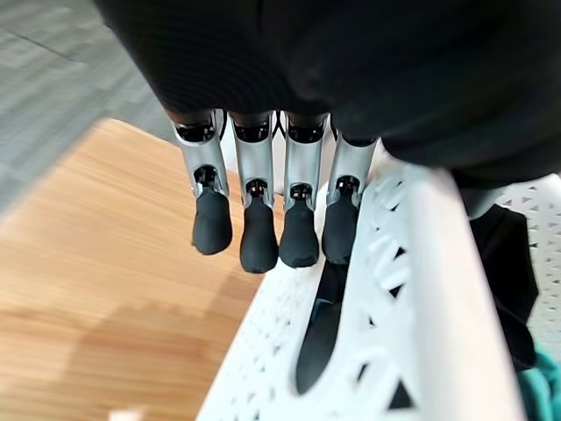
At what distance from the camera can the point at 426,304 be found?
5.2 cm

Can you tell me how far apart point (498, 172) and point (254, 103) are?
6.4 cm

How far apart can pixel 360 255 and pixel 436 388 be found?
0.043 m

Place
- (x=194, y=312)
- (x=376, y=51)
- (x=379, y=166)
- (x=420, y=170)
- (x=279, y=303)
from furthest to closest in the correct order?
(x=194, y=312)
(x=279, y=303)
(x=379, y=166)
(x=420, y=170)
(x=376, y=51)

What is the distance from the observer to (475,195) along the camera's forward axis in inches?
3.14

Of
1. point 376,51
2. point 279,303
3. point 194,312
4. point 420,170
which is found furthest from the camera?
point 194,312

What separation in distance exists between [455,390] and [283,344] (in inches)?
3.82

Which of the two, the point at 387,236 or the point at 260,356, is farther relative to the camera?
the point at 260,356

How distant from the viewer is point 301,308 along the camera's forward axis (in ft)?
0.438

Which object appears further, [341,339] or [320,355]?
[320,355]

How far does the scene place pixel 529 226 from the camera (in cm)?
17.0

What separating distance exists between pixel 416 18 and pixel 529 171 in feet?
0.164

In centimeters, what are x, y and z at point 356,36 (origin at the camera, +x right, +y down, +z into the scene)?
(1.1, -3.0, 4.4)

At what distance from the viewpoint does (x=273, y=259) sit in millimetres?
114

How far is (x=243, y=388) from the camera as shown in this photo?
0.145 metres

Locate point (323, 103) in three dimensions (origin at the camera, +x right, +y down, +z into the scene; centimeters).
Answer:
(0.9, -3.0, 6.7)

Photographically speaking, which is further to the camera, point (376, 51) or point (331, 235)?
point (331, 235)

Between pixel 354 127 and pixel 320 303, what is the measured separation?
8.1 cm

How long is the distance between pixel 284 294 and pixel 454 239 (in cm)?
11.0

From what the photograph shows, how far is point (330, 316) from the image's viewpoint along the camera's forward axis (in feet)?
0.374

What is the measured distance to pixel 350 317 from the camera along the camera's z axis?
0.073m

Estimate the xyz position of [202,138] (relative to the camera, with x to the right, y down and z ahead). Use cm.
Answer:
(-3.3, -3.5, 10.8)

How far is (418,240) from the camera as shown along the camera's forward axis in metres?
0.061
